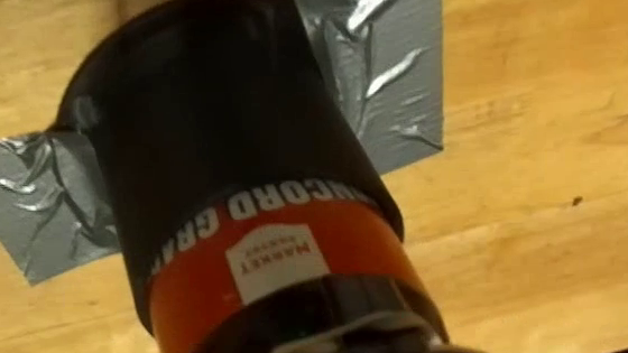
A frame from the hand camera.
Question: So is pixel (373, 0) further from the camera than 17 cm, would you say?
Answer: Yes

Question: How far from the camera would you say pixel (584, 9) is? Roughly is fine.
Answer: About 30 cm

Question: Report the depth value at pixel (368, 306). Roughly is fine.
Answer: About 15 cm

Question: Does the jar near (279, 257) sit beyond the 50 cm mark from the camera?
Answer: No

